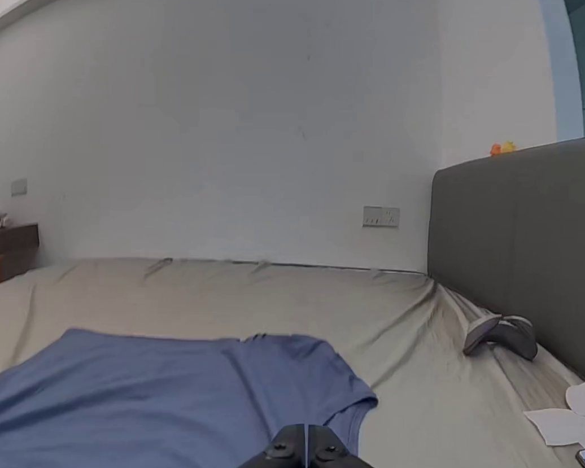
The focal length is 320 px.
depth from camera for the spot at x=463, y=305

The spot at x=463, y=305 sits about 92.6 cm away.

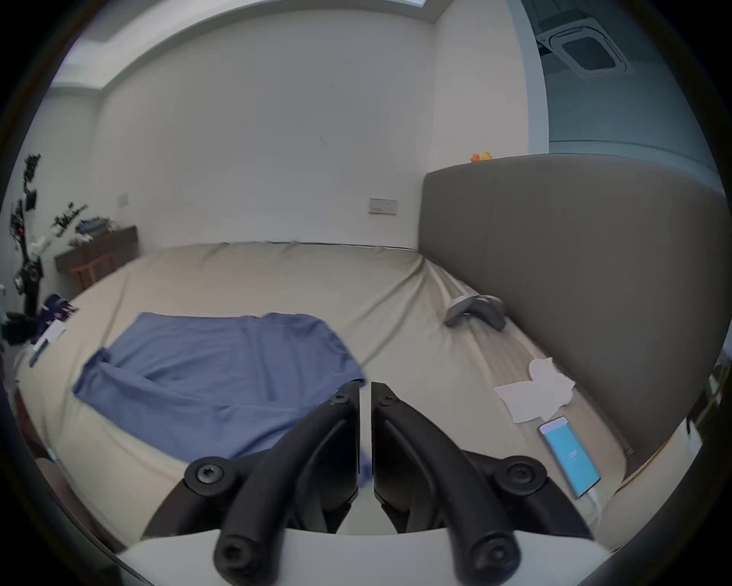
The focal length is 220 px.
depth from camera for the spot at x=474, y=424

The spot at x=474, y=424 sits about 27.1 cm away.

